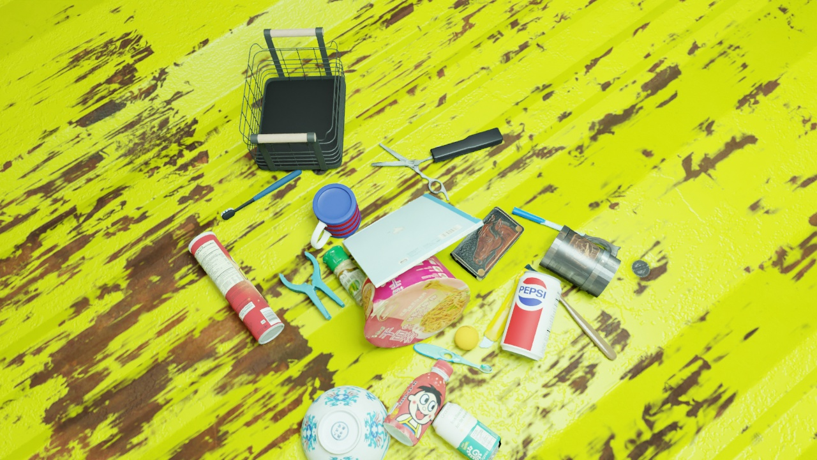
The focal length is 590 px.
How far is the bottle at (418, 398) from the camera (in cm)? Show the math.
Edge pixels: (449, 363), (394, 438)
Real size ≈ 14.5 cm
Apparent size = sqrt((449 - 394)^2 + (438 - 363)^2) = 93 px
Distance = focal length * real size / apparent size = 590 * 14.5 / 93 = 92.0 cm
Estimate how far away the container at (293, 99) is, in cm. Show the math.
Edge pixels: (292, 29), (292, 171)
Real size ≈ 25.8 cm
Apparent size = 171 - 29 = 142 px
Distance = focal length * real size / apparent size = 590 * 25.8 / 142 = 107.2 cm
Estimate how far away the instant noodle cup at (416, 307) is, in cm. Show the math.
Edge pixels: (363, 328), (470, 291)
Real size ≈ 17.9 cm
Apparent size = sqrt((470 - 363)^2 + (328 - 291)^2) = 113 px
Distance = focal length * real size / apparent size = 590 * 17.9 / 113 = 93.5 cm
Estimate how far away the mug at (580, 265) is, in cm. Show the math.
Edge pixels: (553, 241), (613, 277)
Real size ≈ 11.7 cm
Apparent size = sqrt((613 - 553)^2 + (277 - 241)^2) = 70 px
Distance = focal length * real size / apparent size = 590 * 11.7 / 70 = 98.6 cm
